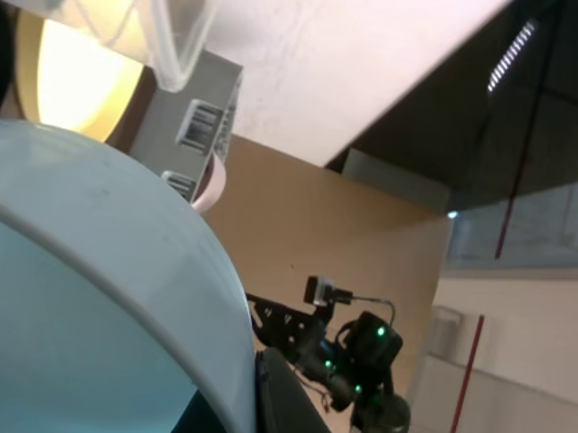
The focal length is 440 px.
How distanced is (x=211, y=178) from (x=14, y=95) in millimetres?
385

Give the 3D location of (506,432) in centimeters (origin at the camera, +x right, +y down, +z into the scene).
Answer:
(114.2, 114.5, 241.3)

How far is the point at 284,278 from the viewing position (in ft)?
3.825

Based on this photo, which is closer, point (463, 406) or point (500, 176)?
point (500, 176)

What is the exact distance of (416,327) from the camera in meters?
1.223

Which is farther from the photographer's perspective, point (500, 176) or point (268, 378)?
point (500, 176)

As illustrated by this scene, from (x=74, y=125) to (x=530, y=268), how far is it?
242.3cm

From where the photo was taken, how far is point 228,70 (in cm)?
53.5

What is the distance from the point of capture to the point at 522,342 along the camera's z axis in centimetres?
239.9

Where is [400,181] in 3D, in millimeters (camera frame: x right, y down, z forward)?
(316, -100, 1292)

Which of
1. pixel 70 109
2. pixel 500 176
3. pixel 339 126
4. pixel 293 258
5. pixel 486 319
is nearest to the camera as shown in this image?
pixel 70 109

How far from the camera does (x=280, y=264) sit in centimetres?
116.8

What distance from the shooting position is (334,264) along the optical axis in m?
1.195

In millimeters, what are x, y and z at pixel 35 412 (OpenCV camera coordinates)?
(-79, 61, 127)

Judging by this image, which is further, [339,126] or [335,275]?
[335,275]

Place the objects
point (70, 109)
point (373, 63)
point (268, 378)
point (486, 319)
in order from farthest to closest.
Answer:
point (486, 319)
point (373, 63)
point (70, 109)
point (268, 378)

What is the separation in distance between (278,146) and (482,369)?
2.104 m

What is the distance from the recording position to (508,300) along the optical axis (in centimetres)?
249.6

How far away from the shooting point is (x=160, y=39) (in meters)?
0.138

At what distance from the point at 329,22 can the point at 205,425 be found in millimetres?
654

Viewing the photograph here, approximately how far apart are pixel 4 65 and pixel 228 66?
0.397 meters

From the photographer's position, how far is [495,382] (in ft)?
8.222

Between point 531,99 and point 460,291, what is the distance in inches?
49.87
